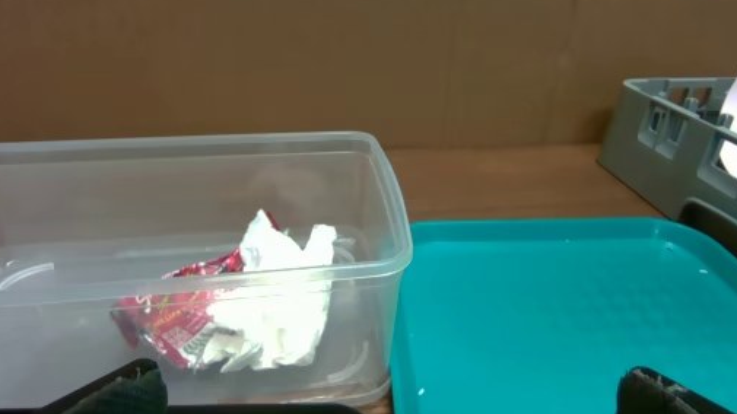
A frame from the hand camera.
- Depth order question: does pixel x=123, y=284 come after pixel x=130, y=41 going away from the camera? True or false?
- False
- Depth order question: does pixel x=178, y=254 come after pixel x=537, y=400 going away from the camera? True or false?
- True
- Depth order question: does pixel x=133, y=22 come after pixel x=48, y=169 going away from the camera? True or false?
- True
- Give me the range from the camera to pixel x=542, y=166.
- Around 0.573 m
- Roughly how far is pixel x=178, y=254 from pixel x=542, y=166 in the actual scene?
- Around 0.418 m
